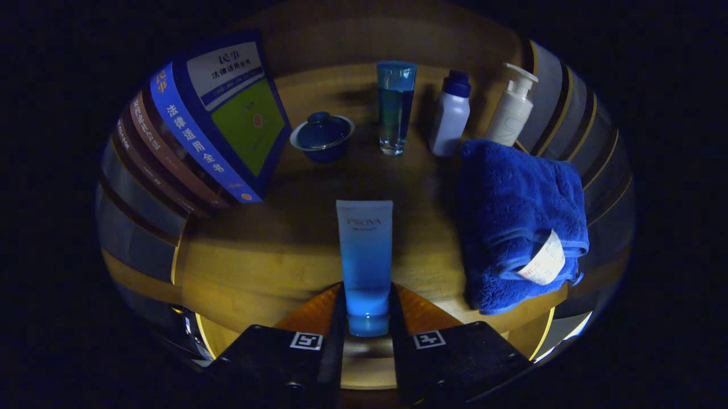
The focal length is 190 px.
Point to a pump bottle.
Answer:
(511, 108)

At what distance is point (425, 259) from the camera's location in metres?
0.17

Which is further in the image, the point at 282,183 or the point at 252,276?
the point at 282,183

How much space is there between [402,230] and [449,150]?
13.6cm

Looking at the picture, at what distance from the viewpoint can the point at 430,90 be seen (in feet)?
0.62

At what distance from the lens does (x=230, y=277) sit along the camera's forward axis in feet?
0.53

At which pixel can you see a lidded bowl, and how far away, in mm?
(322, 135), 195 mm

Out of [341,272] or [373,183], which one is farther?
[373,183]

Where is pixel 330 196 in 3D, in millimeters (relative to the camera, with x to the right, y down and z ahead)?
(-44, -20, 210)

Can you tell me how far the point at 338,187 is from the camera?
21.5 centimetres

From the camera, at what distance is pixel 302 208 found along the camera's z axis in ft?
0.67

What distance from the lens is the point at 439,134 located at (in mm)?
188

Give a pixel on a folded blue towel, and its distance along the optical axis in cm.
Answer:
(517,221), 9.3 cm

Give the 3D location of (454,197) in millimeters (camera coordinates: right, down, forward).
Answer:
(100, -19, 201)

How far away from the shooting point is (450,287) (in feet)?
0.50

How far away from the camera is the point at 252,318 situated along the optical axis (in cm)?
14.0

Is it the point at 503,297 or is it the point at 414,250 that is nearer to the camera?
the point at 503,297

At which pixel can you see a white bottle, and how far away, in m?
[451, 113], 0.150 m

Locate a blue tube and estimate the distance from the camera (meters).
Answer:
[365, 262], 0.110 meters

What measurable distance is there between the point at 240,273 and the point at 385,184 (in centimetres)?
21.0

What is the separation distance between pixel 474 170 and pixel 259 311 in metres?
0.27

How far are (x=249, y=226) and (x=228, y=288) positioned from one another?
95 millimetres

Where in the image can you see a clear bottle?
[395,108]
